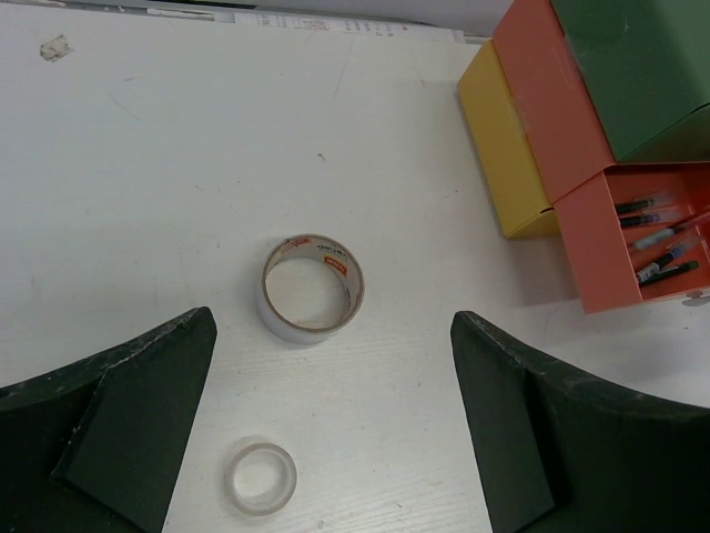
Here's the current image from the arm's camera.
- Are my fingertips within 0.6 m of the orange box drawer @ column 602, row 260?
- Yes
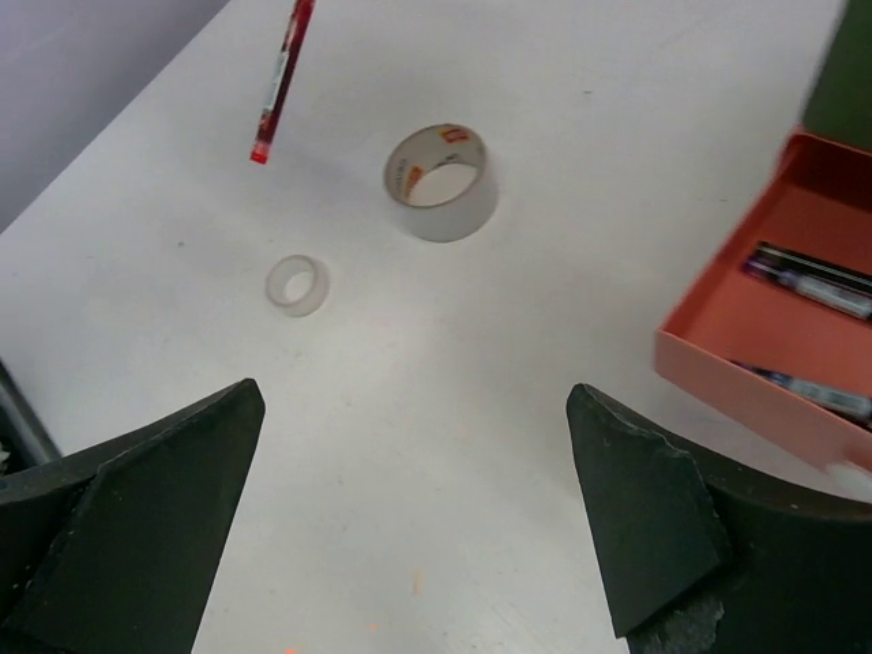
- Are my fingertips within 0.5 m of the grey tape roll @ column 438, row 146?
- Yes
